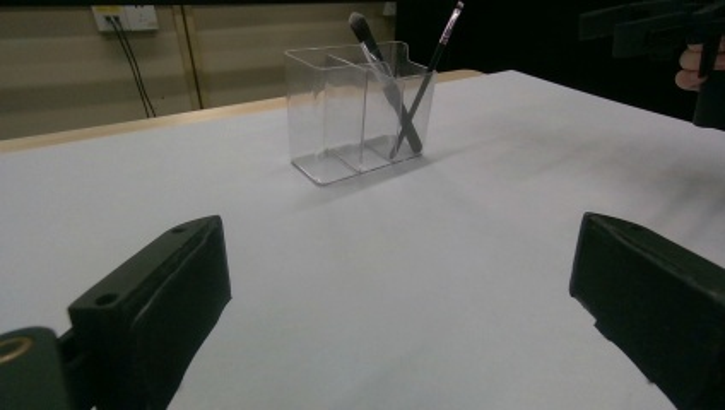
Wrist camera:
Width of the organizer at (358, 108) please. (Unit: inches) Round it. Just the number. 5
